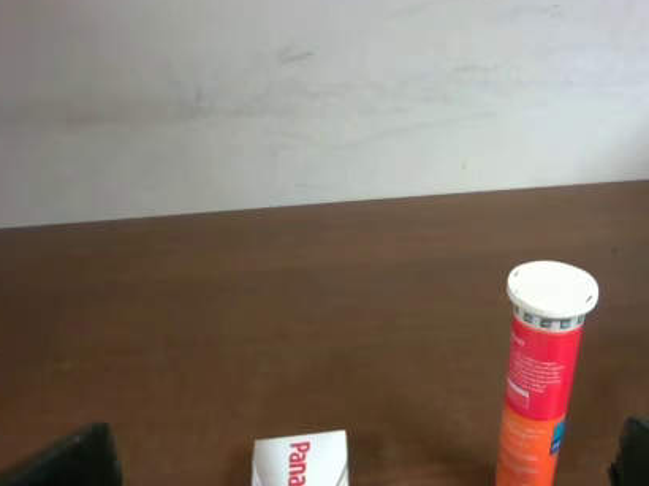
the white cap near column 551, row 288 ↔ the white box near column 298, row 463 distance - 6.1 in
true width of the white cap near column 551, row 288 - 1.4 in
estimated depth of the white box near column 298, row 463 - 10.3 in
